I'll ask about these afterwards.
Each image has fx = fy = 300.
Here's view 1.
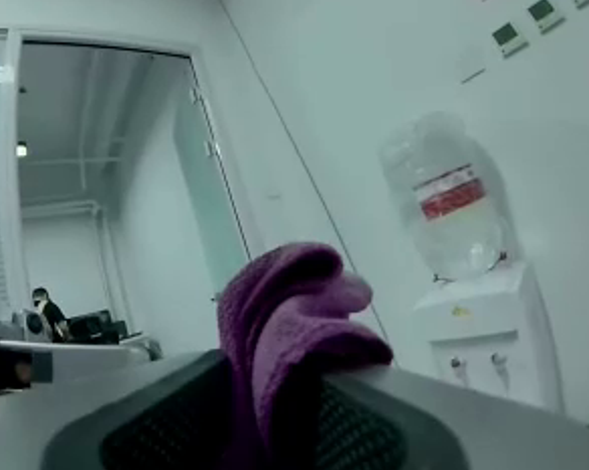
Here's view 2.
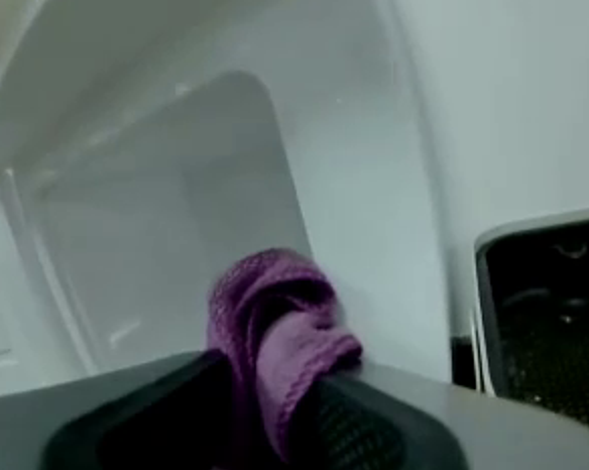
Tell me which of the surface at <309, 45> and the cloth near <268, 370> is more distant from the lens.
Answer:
The cloth near <268, 370>.
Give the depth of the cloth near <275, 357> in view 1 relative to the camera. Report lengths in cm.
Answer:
Approx. 9 centimetres.
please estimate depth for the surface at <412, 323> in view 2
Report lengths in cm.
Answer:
Approx. 9 centimetres.
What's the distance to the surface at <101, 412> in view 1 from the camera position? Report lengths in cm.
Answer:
Approx. 6 centimetres.
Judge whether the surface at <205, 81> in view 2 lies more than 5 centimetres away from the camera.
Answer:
Yep.
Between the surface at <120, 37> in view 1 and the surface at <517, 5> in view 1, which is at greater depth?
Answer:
The surface at <120, 37> in view 1.
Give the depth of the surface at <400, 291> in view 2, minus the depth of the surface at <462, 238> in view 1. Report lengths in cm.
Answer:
-67 centimetres.
